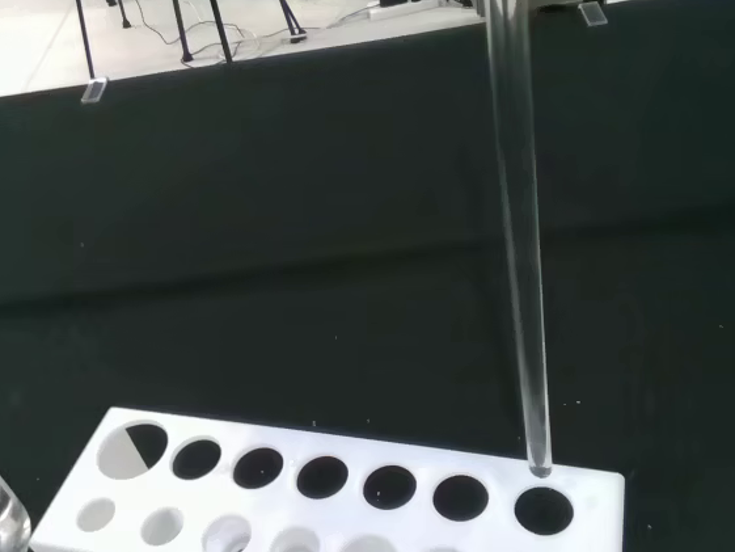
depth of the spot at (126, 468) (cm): 37.2
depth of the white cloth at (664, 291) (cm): no white cloth visible
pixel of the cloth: (341, 319)
